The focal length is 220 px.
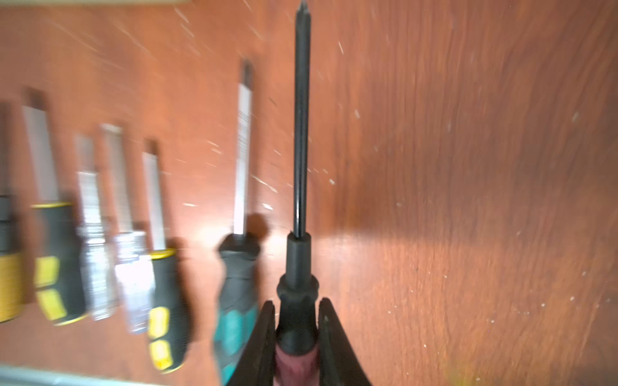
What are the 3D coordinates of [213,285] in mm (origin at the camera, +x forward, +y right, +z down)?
(161, -64, 67)

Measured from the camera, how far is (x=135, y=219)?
154 millimetres

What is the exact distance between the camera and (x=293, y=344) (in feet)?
0.215

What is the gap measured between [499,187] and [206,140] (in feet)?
0.597

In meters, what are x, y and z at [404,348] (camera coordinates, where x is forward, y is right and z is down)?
(0.157, 0.076, 0.109)

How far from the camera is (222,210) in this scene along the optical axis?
14.7cm

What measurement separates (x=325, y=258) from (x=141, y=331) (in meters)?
0.159

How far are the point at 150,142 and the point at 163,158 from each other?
0.040 ft

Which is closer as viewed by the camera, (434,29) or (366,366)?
(434,29)

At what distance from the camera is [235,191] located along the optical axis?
0.472 feet

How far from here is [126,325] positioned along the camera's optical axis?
175 millimetres

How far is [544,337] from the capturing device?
0.481 feet

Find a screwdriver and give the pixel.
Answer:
(301, 133)

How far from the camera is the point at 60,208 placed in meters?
0.153

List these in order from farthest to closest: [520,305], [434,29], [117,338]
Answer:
[117,338], [520,305], [434,29]

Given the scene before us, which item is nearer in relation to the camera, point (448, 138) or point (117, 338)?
point (448, 138)

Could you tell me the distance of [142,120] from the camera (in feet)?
0.459

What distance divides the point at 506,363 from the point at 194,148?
256 millimetres
